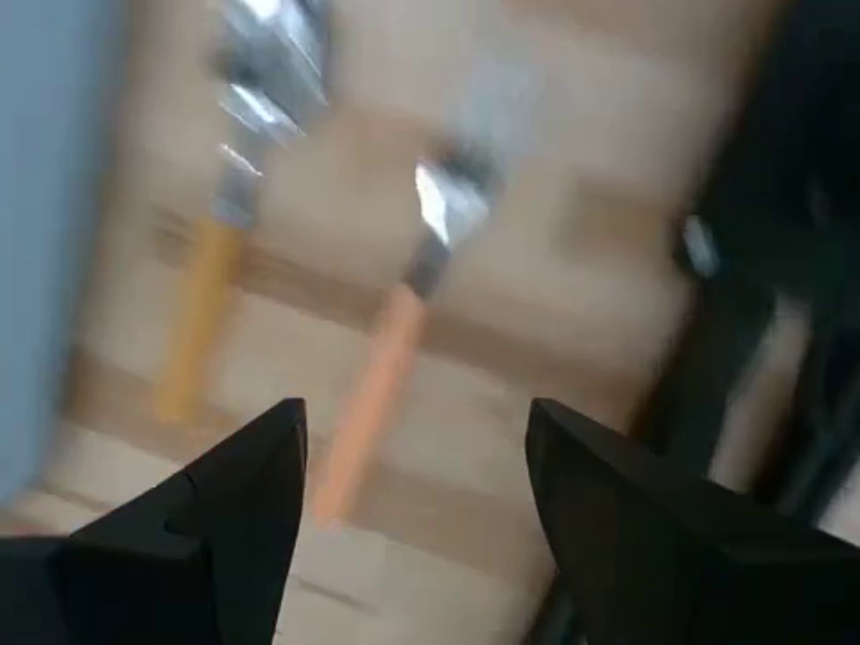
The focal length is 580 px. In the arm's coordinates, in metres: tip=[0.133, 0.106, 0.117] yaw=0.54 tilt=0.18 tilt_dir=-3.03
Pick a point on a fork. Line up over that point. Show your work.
Fork: pixel (400, 323)
Spot straight below the gripper: (439, 280)
Gap right in the picture ≈ -0.016 m
Gap up in the picture ≈ -0.019 m
Picture right, in the arm's axes = (cos(yaw), sin(yaw)) = (cos(0.54), sin(0.54)) = (0.858, 0.514)
Picture up, in the arm's axes = (-sin(yaw), cos(yaw)) = (-0.514, 0.858)
Move = gap right * picture right + gap up * picture up = -0.016 * (0.858, 0.514) + (-0.019) * (-0.514, 0.858) = (-0.004, -0.025) m
Target = tip + move = (0.133, 0.106) + (-0.004, -0.025) = (0.129, 0.081) m
Distance to move = sqrt((-0.004)^2 + (-0.025)^2) = 0.025 m
Lined up before moving (within 0.02 m)? 0.025 >= 0.02, so no
